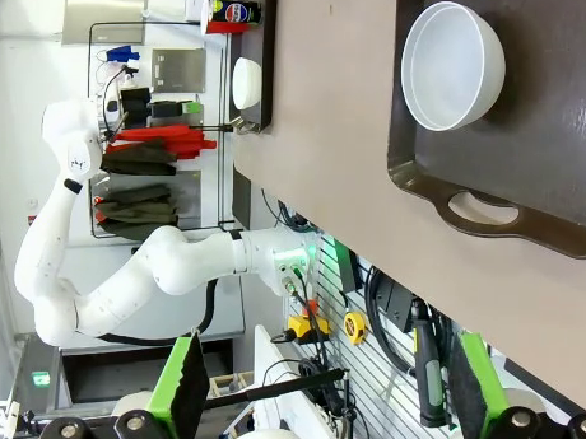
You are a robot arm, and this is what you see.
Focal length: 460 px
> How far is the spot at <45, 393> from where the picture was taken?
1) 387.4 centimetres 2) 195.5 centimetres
1)
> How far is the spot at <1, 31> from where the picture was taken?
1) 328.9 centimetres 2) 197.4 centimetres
1)
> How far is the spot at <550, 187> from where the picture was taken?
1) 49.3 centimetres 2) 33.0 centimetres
2)
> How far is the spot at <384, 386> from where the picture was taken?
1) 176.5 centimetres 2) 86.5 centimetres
2)
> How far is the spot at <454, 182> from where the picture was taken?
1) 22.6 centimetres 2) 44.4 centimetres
2)
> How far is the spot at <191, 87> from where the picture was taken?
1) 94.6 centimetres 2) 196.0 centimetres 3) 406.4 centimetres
3)
